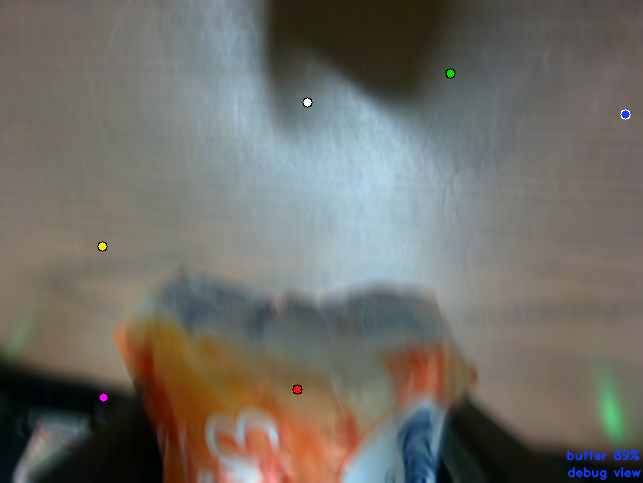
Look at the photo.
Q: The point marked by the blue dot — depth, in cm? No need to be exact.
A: 11
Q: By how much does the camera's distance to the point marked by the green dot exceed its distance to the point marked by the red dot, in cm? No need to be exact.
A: 4
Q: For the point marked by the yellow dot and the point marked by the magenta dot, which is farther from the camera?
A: point marked by the magenta dot
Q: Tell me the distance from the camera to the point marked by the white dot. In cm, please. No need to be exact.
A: 12
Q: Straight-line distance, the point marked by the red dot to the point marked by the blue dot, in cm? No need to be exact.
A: 11
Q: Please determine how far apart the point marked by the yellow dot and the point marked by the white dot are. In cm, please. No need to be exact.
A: 12
